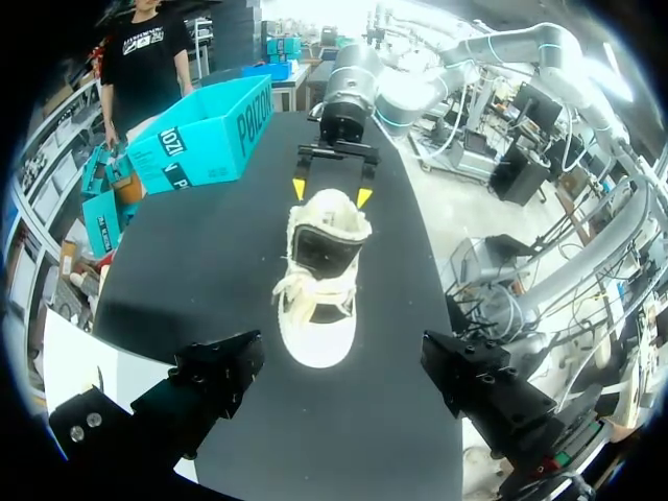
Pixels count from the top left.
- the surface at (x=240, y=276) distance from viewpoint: 354 millimeters
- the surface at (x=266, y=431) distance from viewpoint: 203 millimeters
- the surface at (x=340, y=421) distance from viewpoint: 227 millimeters
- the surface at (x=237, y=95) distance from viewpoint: 553 millimeters
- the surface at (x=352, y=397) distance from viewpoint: 253 millimeters
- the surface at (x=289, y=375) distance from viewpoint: 264 millimeters
